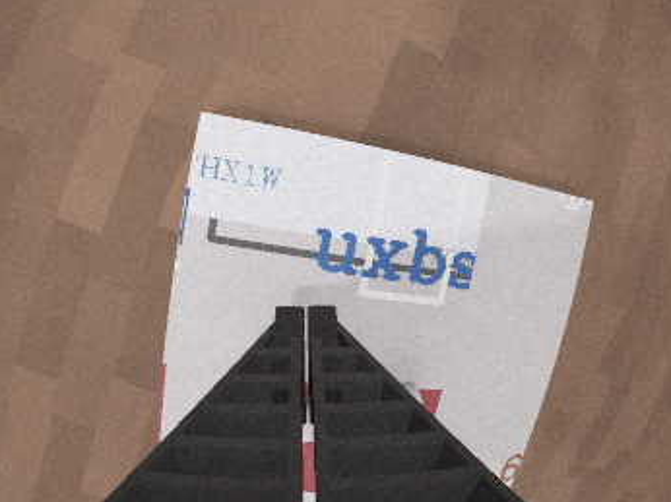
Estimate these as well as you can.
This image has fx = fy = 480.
> Which is farther out, pixel [654, 157] or pixel [158, 314]?
pixel [654, 157]
> Which one is less deep in the scene, the book located at [390, 272] or pixel [606, 157]?
book located at [390, 272]
> Camera distance of pixel [631, 454]? Measure in m. Leave out the unit.
0.181
